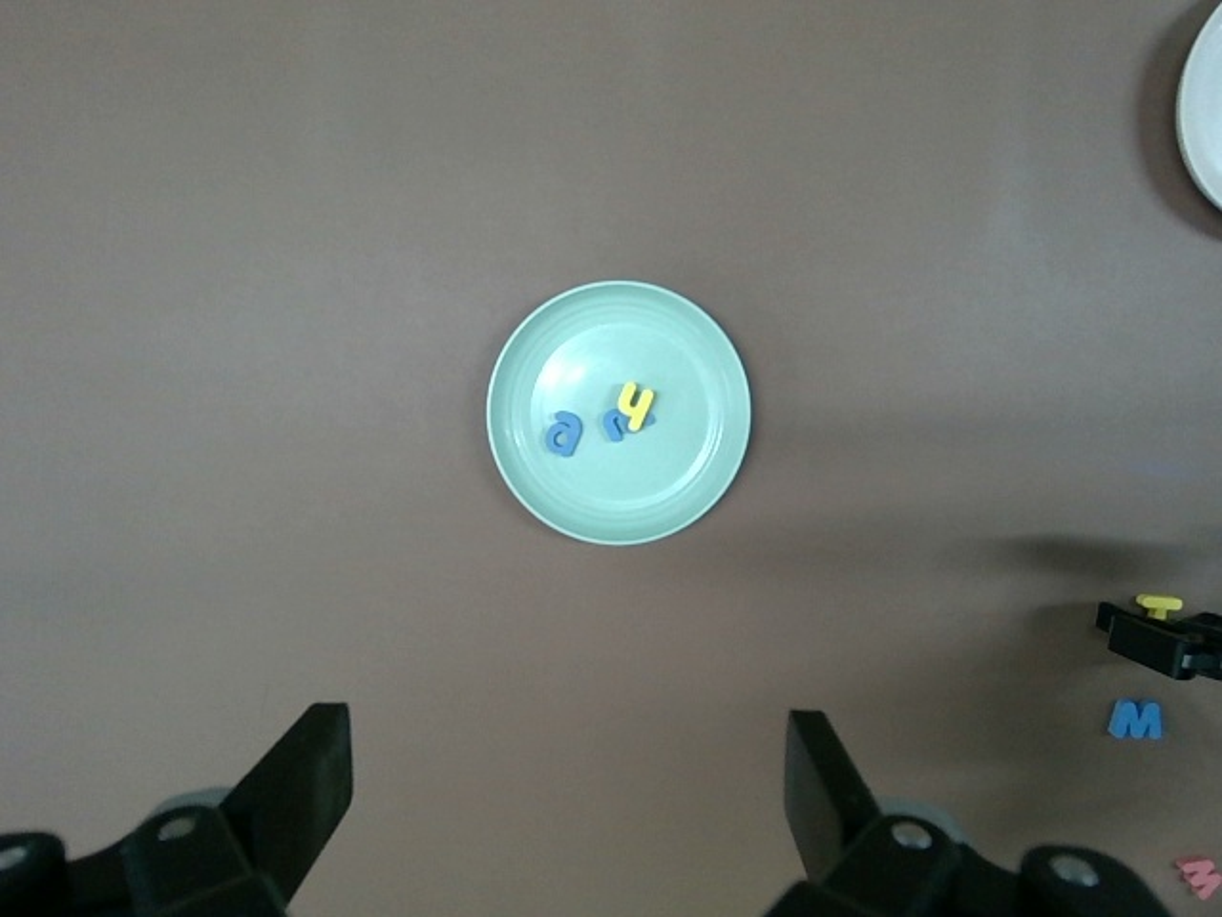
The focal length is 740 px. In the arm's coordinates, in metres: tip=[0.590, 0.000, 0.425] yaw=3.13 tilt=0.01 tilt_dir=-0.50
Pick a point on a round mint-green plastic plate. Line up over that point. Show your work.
Round mint-green plastic plate: pixel (638, 488)
Where the gripper would land: (610, 501)
Gap right in the image ≈ 0.022 m
Gap up in the image ≈ 0.010 m
Image right, in the arm's axes = (cos(yaw), sin(yaw)) = (cos(3.13), sin(3.13)) = (-1.000, 0.012)
Image up, in the arm's axes = (-sin(yaw), cos(yaw)) = (-0.012, -1.000)
Move = gap right × image right + gap up × image up = 0.022 × (-1.000, 0.012) + 0.010 × (-0.012, -1.000) = (-0.022, -0.010) m
Target = tip + move = (0.590, 0.000) + (-0.022, -0.010) = (0.568, -0.010) m
Distance to move = √((-0.022)² + (-0.010)²) = 0.024 m
Lined up before moving (within 0.02 m)? 0.024 ≥ 0.02, so no
